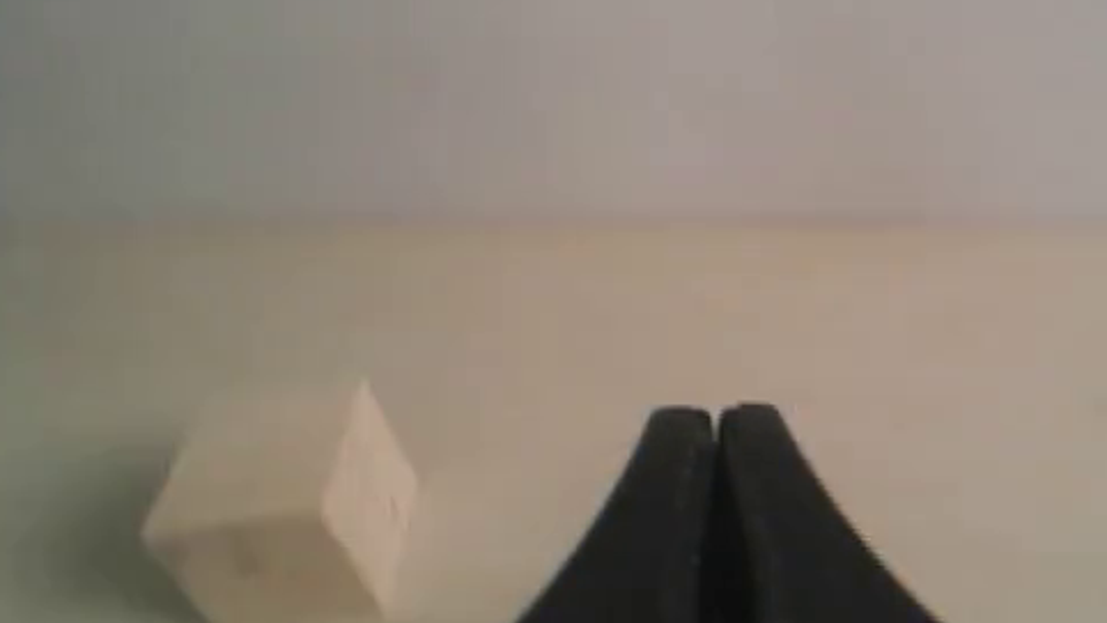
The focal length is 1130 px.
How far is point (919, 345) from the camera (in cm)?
58.5
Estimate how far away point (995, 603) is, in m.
0.45
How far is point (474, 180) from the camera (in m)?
0.74
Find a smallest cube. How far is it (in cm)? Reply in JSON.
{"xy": [279, 518], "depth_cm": 47.2}
